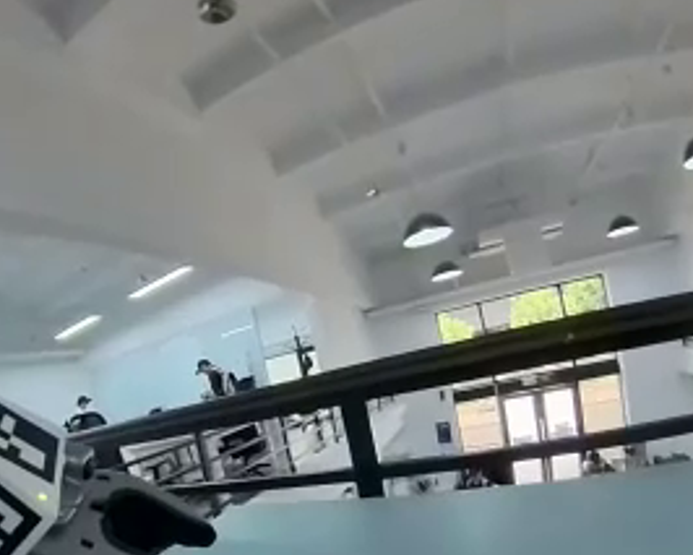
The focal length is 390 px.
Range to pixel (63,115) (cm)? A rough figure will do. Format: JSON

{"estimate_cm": 216}

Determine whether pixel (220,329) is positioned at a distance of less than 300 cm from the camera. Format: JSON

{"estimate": false}

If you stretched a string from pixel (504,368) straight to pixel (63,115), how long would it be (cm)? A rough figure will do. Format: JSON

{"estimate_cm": 277}

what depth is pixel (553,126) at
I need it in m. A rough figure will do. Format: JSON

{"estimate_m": 5.19}

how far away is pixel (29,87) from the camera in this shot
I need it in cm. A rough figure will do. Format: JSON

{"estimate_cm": 195}

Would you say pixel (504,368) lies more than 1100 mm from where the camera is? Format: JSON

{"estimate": false}

